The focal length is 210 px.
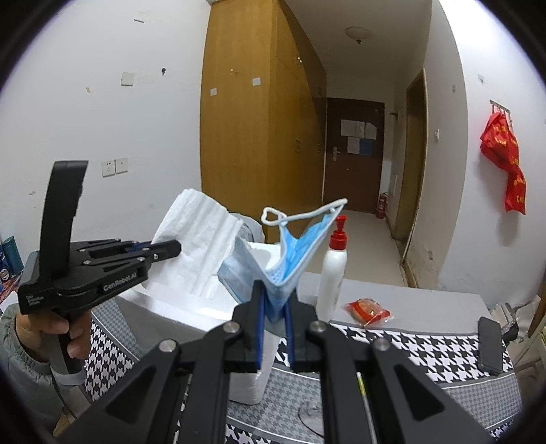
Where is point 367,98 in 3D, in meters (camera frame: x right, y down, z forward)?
(1.615, -2.293, 2.795)

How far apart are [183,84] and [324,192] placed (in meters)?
3.062

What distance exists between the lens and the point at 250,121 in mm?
1261

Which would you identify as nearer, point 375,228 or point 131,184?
point 131,184

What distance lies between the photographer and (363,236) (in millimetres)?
2581

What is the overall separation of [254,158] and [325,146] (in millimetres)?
2480

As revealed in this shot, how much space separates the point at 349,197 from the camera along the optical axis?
11.729 feet

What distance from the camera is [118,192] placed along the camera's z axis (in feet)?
3.004

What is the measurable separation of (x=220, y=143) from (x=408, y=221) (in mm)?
2347

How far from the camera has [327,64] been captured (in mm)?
2478

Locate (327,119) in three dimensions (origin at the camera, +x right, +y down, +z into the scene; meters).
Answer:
(0.943, -1.978, 3.214)

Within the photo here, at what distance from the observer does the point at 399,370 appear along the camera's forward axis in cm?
4.7

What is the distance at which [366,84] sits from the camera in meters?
2.690

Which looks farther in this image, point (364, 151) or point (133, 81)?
point (364, 151)

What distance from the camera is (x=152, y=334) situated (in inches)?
7.10

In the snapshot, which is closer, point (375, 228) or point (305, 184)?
point (305, 184)

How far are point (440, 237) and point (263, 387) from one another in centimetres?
146.8

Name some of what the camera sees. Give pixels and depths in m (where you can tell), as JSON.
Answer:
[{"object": "black phone", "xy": [489, 344]}, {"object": "towel", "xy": [198, 245], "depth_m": 0.239}, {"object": "blue surgical mask", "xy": [290, 255], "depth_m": 0.124}, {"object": "red snack packet", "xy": [368, 310], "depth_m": 0.348}, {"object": "houndstooth cloth", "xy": [410, 344], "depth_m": 0.278}, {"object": "foam box", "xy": [252, 382], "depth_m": 0.173}]
